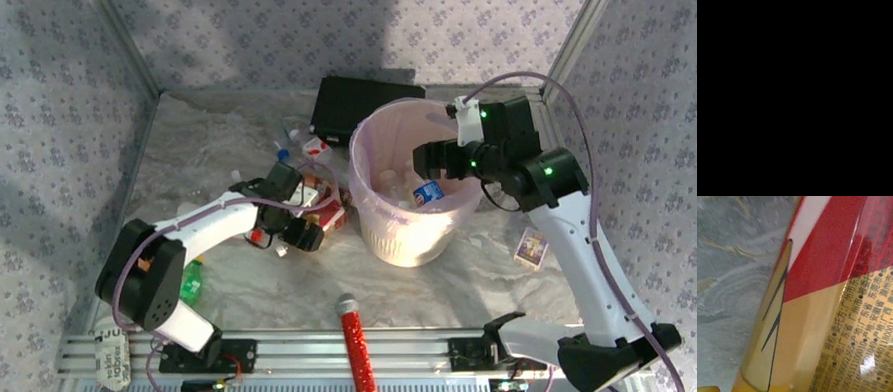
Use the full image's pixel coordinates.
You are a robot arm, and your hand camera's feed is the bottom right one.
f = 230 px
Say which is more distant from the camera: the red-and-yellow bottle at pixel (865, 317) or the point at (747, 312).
the point at (747, 312)
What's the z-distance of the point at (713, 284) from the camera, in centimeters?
12.1 cm
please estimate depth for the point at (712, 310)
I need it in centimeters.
12.2 cm
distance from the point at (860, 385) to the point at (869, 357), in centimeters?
0.9 cm
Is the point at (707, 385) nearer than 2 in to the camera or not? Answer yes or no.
no
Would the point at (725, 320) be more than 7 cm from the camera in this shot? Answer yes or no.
yes
